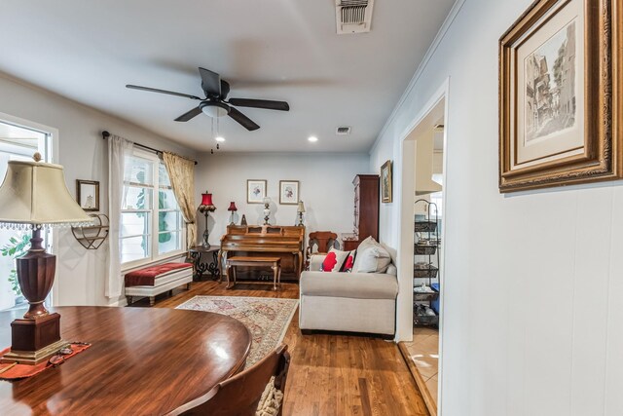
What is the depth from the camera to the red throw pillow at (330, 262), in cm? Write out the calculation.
Edges: (334, 251), (324, 271)
True size across the line of sight ≈ 28.4 cm
Apparent size = √((334 − 324)² + (271 − 251)²) = 22 px
Focal length ≈ 280 px
Depth = focal length × true size / apparent size = 280 × 28.4 / 22 = 361.5 cm
